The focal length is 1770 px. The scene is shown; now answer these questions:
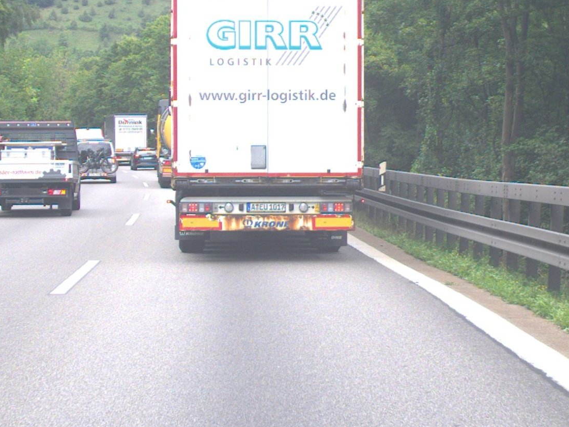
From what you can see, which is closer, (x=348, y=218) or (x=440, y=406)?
(x=440, y=406)

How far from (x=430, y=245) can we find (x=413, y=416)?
52.5 ft

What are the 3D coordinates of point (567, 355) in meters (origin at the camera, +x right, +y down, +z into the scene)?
(2.02, 1.01, 12.67)

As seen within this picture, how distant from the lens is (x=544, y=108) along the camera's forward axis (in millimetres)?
47207

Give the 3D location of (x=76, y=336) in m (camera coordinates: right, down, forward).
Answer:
(-1.64, 0.97, 13.99)

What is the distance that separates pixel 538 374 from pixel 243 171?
11.3 meters

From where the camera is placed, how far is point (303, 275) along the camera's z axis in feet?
67.7

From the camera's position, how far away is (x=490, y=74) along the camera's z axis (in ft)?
169

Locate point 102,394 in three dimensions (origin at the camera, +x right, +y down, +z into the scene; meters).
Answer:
(-1.10, 1.08, 10.74)

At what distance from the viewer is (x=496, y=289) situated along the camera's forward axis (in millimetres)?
19196

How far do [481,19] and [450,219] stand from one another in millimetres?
28331

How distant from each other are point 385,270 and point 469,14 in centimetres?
3562

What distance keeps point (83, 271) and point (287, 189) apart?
5.69 m

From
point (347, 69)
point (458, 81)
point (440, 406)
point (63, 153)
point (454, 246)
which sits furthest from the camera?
point (458, 81)

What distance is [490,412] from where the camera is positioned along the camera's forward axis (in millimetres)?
10027

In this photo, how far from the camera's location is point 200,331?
47.2 ft

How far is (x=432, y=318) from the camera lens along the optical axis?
51.0 feet

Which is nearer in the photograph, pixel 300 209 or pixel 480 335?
pixel 480 335

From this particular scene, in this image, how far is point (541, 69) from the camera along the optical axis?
4658 centimetres

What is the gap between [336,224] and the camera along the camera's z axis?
22957 millimetres

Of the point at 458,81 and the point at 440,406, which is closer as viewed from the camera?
the point at 440,406

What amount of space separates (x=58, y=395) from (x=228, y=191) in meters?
13.4

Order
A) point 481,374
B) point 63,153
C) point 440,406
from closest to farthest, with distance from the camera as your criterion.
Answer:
point 440,406, point 481,374, point 63,153
